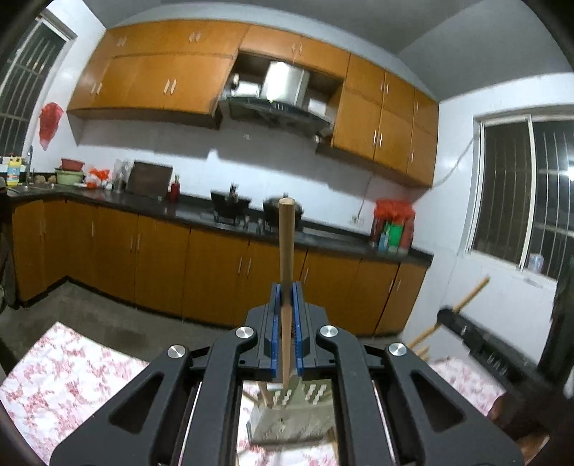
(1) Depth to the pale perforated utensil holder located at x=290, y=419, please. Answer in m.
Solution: approx. 0.219 m
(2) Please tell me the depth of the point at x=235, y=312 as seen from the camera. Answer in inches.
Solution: approx. 56.7 in
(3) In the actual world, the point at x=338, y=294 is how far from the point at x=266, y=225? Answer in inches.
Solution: approx. 28.9 in
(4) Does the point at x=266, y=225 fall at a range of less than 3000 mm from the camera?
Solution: yep
